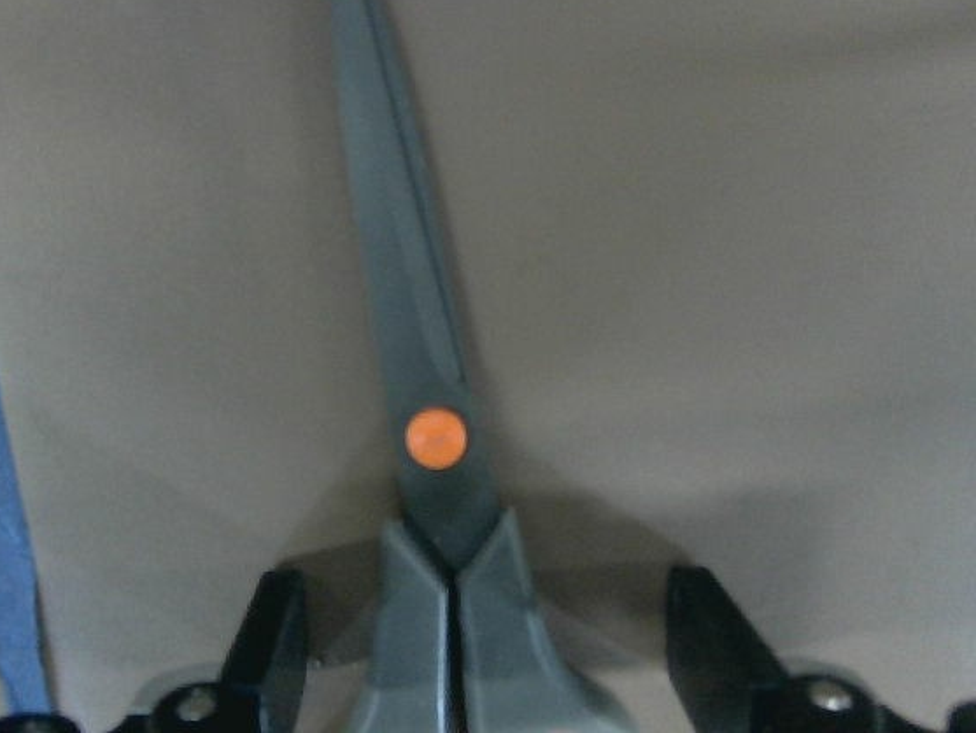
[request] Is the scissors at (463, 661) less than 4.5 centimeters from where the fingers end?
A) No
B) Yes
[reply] B
